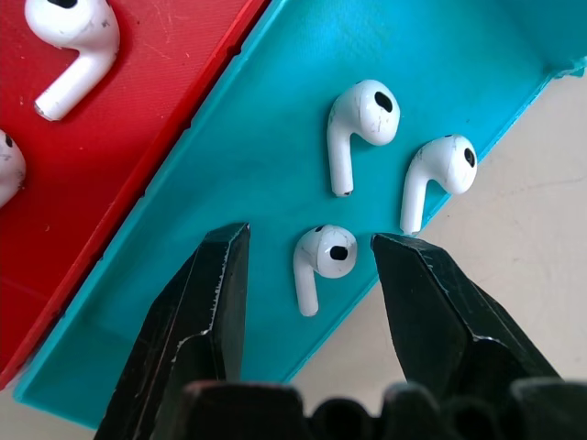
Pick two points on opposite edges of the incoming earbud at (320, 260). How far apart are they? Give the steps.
Actual span ≈ 2.6 cm
Endpoints: (296, 290), (346, 230)
Apparent span = √((346 − 296)² + (290 − 230)²) = 78 px
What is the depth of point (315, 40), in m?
0.102
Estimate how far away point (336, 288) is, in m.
0.125
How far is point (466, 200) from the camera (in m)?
0.124
